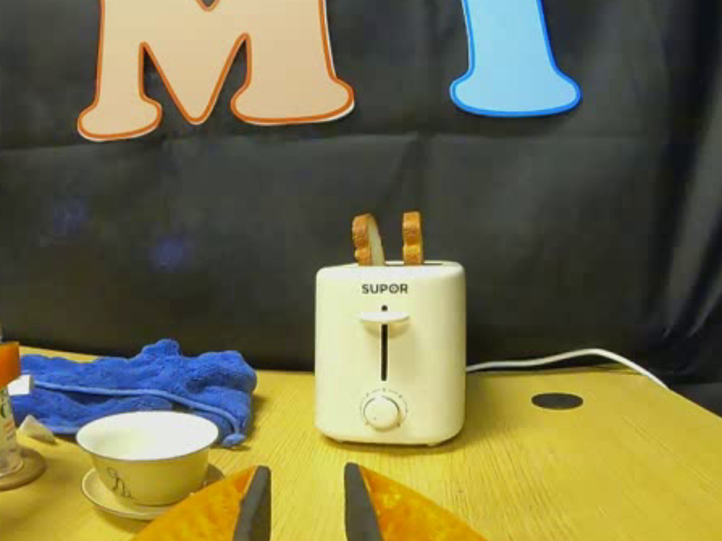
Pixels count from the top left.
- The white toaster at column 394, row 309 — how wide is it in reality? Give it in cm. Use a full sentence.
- The estimated width of the white toaster at column 394, row 309 is 12 cm.
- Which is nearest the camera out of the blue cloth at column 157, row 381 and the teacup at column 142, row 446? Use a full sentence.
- Looking at the blue cloth at column 157, row 381 and the teacup at column 142, row 446, what sits nearer the lens is the teacup.
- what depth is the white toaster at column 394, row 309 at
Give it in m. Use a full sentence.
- The white toaster at column 394, row 309 appears at a camera distance of 0.39 m.
